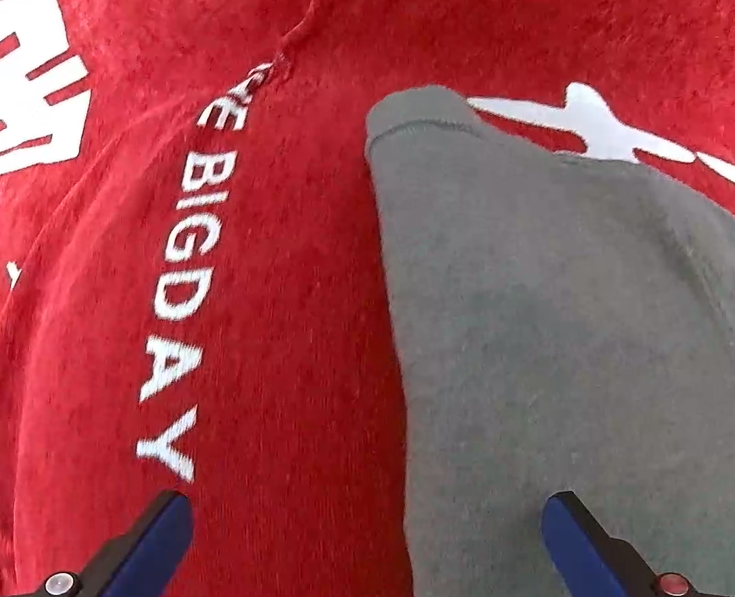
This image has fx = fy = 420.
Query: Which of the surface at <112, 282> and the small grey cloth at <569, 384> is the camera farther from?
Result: The more distant is the surface at <112, 282>.
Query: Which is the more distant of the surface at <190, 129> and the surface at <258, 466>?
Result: That would be the surface at <190, 129>.
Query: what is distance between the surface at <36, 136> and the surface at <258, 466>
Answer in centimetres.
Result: Straight line: 38.4 cm.
